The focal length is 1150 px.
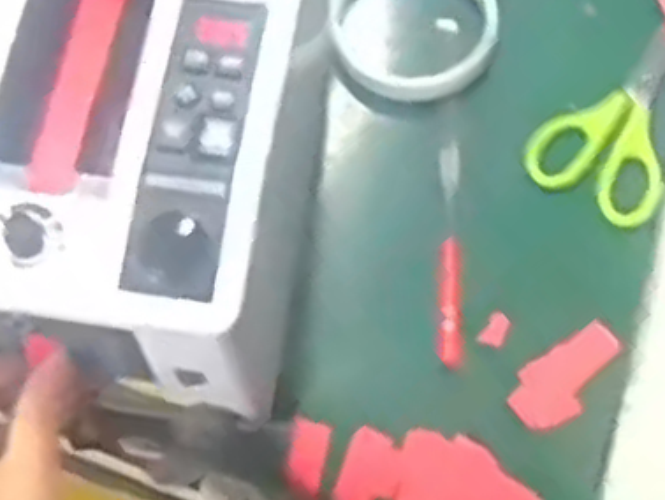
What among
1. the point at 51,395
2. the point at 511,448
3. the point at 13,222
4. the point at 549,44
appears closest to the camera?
the point at 13,222

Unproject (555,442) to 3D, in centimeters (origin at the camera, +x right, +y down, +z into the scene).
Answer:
(9.7, 8.4, 52.1)

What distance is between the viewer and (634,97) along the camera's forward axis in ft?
1.904

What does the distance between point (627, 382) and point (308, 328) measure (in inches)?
5.64

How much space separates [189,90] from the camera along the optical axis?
1.366 ft

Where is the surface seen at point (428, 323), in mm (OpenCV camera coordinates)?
(43, 33, 532)

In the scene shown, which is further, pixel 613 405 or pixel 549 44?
pixel 549 44

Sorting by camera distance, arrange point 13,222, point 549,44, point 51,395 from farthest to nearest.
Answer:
point 549,44
point 51,395
point 13,222

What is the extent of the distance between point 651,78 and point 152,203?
0.294m

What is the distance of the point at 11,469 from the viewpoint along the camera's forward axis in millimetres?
426

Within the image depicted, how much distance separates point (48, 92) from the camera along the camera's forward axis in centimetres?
44.4

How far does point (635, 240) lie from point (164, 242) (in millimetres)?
256

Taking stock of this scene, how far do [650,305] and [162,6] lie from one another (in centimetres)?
26.5

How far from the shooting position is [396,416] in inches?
20.72

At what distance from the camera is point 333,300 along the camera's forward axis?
1.743 feet

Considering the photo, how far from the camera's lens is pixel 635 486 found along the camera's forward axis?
1.667ft

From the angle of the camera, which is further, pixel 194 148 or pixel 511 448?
pixel 511 448

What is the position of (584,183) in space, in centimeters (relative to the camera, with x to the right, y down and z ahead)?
(12.2, -3.2, 56.6)

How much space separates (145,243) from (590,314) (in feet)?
0.765

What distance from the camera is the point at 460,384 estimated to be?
1.731ft

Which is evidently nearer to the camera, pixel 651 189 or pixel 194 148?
pixel 194 148

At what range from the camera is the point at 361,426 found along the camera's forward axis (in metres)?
0.527

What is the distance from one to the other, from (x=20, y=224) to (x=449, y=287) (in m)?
0.217
